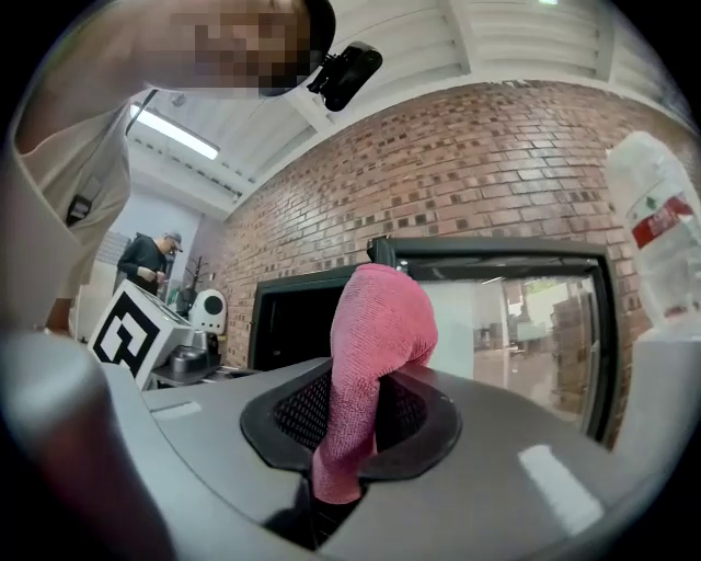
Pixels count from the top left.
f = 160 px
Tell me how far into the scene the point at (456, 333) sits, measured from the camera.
6.2 inches or so.

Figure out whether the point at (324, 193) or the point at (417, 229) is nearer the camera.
The point at (417, 229) sits closer.

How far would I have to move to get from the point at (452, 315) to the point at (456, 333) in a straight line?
Around 0.8 inches, point to point.

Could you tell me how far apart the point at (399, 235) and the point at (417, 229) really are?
~3.0 inches

